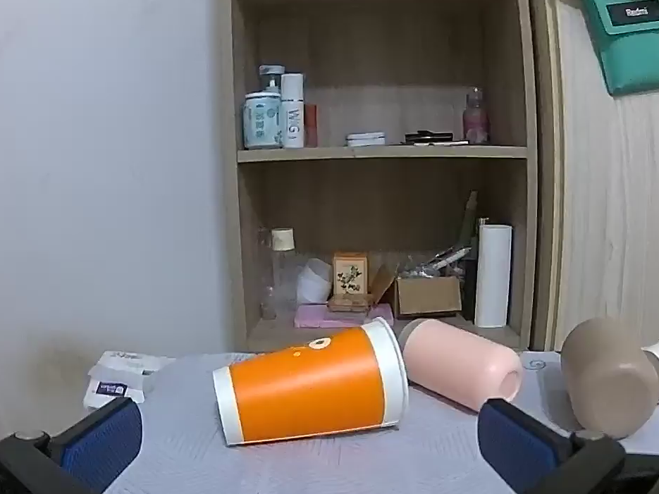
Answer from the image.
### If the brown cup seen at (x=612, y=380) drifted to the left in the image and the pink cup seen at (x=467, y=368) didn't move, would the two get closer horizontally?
yes

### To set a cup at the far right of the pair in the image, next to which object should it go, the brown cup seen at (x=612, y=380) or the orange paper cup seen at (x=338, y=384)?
the brown cup

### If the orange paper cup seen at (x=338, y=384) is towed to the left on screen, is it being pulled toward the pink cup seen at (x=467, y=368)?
no

